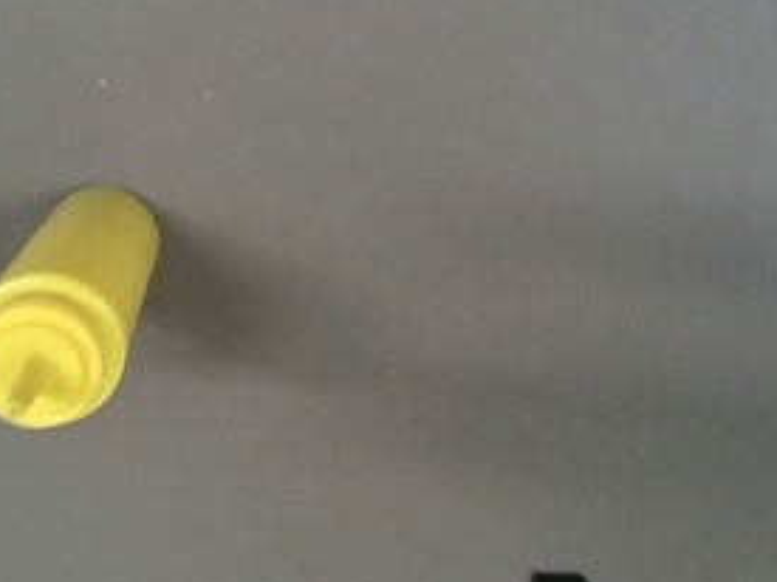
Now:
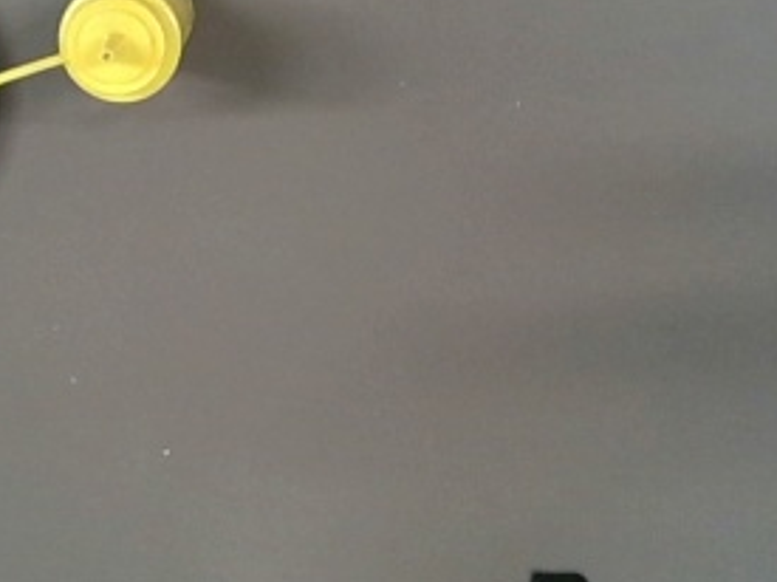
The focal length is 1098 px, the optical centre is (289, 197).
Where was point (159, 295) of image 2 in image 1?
[62, 564]
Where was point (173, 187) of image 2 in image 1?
[100, 445]
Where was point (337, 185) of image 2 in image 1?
[298, 475]
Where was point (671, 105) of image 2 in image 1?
[709, 449]
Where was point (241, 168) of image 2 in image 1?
[186, 436]
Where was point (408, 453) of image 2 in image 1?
out of view
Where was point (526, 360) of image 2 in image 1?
out of view
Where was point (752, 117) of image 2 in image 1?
out of view
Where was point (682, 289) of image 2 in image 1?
out of view
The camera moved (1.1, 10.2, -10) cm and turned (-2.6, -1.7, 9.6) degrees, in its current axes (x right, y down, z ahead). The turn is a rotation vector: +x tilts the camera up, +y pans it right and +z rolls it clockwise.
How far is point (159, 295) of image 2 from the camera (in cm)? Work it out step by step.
In image 1: (62, 564)
Lens distortion: small
Without the rotation = (62, 564) rotated by (2.6, 1.7, -9.6) degrees = (158, 537)
Parallax in y = 537 − 295 = 242 px
Pixels from centre = 537 − 197 = 340 px
Depth = (focal length × move down − pixels from centre × move ahead) / parallax = (1098 × 10.2 − 340 × (-10)) / 242 = (11199.6 − (-3400)) / 242 = 14599.6 / 242 = 60.3 cm
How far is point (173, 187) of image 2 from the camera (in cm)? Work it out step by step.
In image 1: (100, 445)
Lens distortion: small
Without the rotation = (100, 445) rotated by (2.6, 1.7, -9.6) degrees = (174, 417)
Parallax in y = 417 − 187 = 230 px
Pixels from centre = 417 − 197 = 220 px
Depth = (focal length × move down − pixels from centre × move ahead) / parallax = (1098 × 10.2 − 220 × (-10)) / 230 = (11199.6 − (-2200)) / 230 = 13399.6 / 230 = 58.3 cm
